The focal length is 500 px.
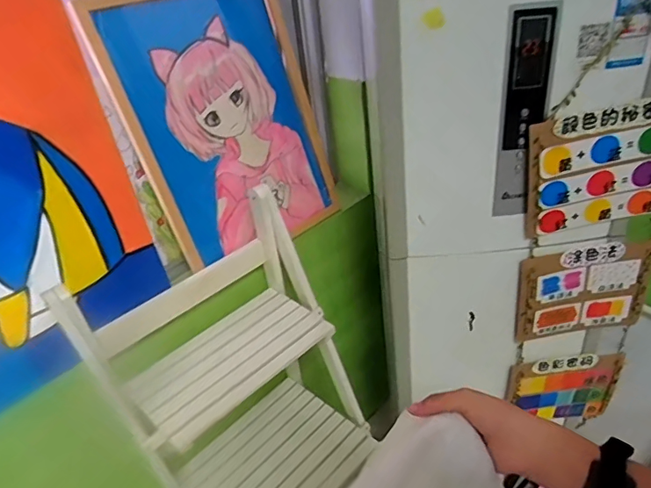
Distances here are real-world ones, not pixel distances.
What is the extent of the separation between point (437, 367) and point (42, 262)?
0.846 metres

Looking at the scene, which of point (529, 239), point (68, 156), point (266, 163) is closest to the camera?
point (68, 156)

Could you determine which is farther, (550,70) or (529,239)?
(529,239)

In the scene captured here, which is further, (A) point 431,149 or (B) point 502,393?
(B) point 502,393

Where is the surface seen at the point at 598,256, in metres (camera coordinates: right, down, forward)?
(0.613, 0.029, 1.063)

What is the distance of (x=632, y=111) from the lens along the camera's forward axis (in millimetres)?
911

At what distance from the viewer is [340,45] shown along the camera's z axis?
126.8cm

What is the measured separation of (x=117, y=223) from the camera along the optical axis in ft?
2.959

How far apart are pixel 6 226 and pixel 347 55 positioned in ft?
2.804

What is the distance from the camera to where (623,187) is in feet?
3.203

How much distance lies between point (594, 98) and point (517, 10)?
8.86 inches

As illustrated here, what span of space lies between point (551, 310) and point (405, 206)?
0.466 m

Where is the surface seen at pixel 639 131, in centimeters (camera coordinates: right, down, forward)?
(61.7, -22.2, 92.6)

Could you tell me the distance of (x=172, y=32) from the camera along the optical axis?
997mm

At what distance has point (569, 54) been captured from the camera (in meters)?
0.832

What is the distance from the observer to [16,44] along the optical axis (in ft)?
2.321

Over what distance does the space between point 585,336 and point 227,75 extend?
1.058 metres

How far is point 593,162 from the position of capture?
3.057 ft

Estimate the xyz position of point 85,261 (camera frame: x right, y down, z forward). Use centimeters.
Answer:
(-40.5, 3.1, 88.3)

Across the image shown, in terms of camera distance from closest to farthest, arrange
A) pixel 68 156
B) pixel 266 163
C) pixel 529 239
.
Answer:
pixel 68 156 → pixel 529 239 → pixel 266 163

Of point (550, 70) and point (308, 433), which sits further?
point (308, 433)

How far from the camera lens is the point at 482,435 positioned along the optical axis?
1.503 feet

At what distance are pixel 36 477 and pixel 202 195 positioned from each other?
0.679 metres
